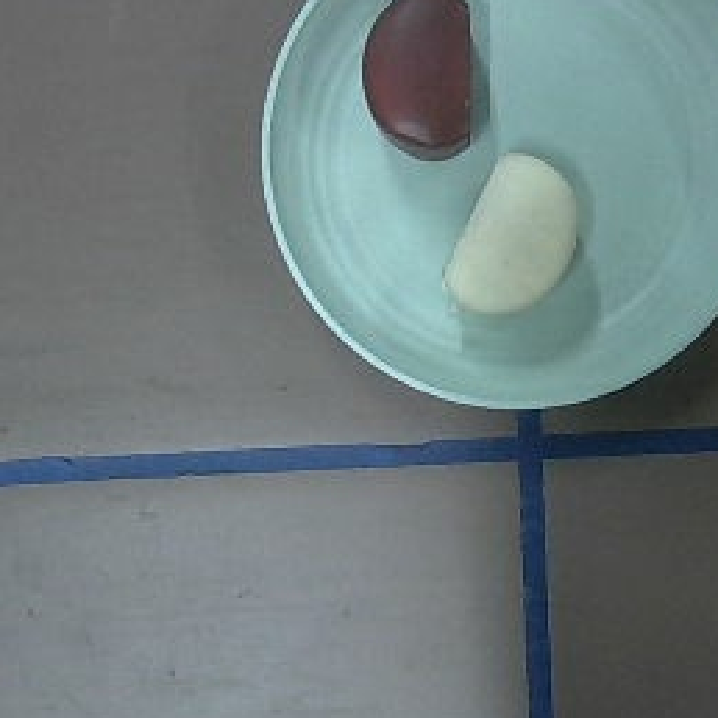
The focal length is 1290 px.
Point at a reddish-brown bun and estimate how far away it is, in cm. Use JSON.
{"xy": [421, 68], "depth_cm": 47.8}
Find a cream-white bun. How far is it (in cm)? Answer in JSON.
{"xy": [516, 235], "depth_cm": 48.2}
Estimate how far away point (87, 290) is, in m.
0.527
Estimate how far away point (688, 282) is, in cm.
50.8
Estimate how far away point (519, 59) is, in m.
0.516
